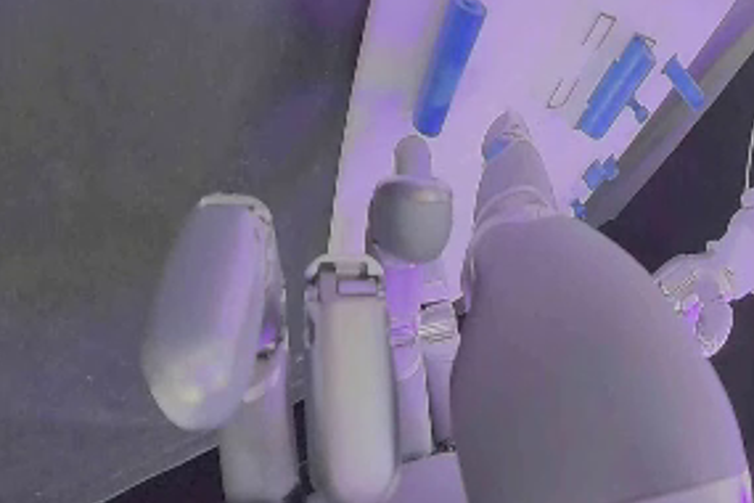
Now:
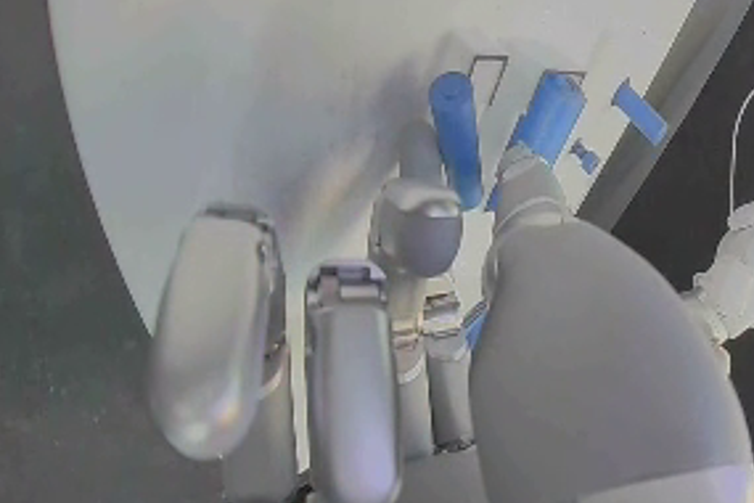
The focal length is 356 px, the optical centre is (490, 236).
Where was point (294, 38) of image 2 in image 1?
out of view
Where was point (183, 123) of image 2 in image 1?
[444, 2]
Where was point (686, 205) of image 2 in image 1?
[704, 182]
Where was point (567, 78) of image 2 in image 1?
[644, 41]
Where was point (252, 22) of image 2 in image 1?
out of view
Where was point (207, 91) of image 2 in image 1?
out of view
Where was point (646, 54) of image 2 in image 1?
[692, 36]
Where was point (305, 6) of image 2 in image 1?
out of view
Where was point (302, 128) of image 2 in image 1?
[498, 31]
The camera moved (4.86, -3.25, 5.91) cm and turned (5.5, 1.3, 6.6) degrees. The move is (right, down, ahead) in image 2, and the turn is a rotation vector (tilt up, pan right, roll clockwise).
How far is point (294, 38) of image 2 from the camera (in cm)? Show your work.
In image 1: out of view, so can't triangulate
Depth by eye ≈ 7.8 cm
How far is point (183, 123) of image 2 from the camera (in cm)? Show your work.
In image 1: (444, 2)
Lens distortion: too large to triangulate
Depth by eye ≈ 6.7 cm
